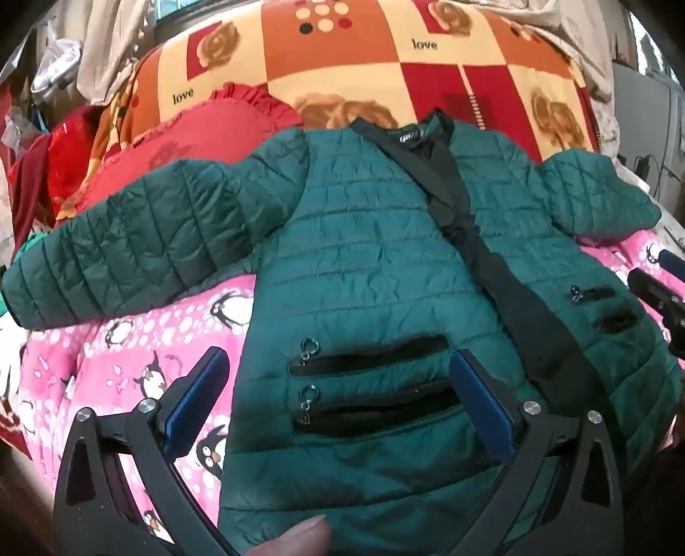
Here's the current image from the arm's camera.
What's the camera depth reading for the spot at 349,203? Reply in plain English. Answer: That's 31.2 centimeters.
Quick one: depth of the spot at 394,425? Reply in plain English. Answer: Looks like 13.2 centimeters.
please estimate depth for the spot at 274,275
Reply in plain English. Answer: About 25.7 centimeters.
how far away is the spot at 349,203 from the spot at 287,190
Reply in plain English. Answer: About 7.9 centimeters apart.
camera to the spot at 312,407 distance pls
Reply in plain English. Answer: The depth is 15.0 centimeters.
